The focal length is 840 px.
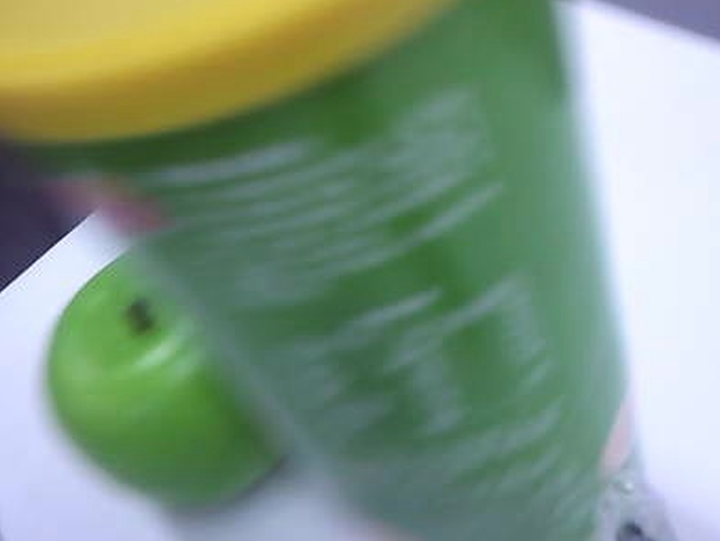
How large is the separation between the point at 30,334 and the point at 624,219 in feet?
0.79

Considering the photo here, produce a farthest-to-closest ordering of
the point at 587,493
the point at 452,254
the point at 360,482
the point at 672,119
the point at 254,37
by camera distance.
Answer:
the point at 672,119 → the point at 587,493 → the point at 360,482 → the point at 452,254 → the point at 254,37

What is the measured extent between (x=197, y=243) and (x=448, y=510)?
6.6 cm

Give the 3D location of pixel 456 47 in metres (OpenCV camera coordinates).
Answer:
(0.008, -0.020, 0.073)

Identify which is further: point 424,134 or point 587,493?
point 587,493

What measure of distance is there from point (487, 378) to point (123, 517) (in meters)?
0.22

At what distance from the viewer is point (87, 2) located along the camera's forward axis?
73mm

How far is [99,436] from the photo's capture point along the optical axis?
23.8 centimetres

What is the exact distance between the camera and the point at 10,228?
1.55 metres

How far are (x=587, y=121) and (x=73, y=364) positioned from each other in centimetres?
21.7

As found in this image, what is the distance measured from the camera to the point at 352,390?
103mm

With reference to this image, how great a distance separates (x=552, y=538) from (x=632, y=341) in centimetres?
13.7

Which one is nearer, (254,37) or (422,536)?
(254,37)

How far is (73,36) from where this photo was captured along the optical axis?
0.07 m

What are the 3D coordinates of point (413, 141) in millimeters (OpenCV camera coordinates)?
(5, -12, 77)

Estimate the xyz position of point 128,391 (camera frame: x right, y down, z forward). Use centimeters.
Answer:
(-6.3, 3.3, 23.4)

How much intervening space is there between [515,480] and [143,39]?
0.09m

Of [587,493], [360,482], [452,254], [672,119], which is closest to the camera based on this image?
[452,254]

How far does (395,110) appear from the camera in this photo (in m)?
0.07

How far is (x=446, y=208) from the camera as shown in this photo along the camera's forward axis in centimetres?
8.4

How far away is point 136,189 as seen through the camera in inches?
3.13

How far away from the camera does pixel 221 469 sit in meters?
0.24

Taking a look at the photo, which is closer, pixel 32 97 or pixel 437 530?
pixel 32 97
